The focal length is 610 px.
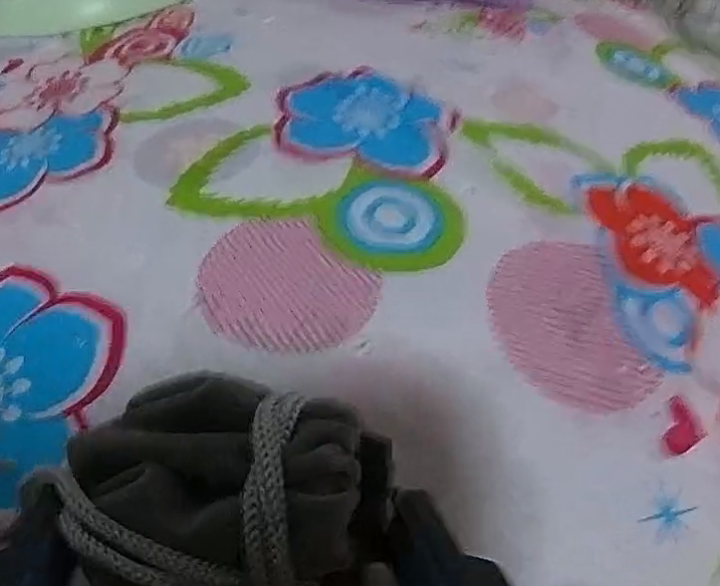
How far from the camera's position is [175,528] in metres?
0.10

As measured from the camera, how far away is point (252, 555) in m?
0.09

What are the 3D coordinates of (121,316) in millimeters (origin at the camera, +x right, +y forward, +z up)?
(-66, 163, -6)

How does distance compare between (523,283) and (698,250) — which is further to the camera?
(698,250)

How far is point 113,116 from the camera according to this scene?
23.9cm

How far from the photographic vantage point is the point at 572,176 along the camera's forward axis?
0.742 feet

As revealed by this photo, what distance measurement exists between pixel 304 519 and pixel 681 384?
0.12 m

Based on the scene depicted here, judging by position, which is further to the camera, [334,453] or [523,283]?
[523,283]

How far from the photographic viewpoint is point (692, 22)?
35.5 cm

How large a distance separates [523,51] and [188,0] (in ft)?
0.65

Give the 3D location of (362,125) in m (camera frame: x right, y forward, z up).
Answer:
(0.003, 0.239, 0.066)

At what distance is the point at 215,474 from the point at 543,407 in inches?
3.55

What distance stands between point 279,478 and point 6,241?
5.69 inches

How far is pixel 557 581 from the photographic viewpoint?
0.12 meters

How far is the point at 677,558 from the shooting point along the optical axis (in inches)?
4.98

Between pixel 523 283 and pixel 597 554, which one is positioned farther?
pixel 523 283

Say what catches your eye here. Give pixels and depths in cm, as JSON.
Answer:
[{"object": "table", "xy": [290, 281], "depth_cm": 17.7}, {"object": "grey drawstring pouch", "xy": [230, 490], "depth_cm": 10.0}]

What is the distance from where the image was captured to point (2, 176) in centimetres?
20.8
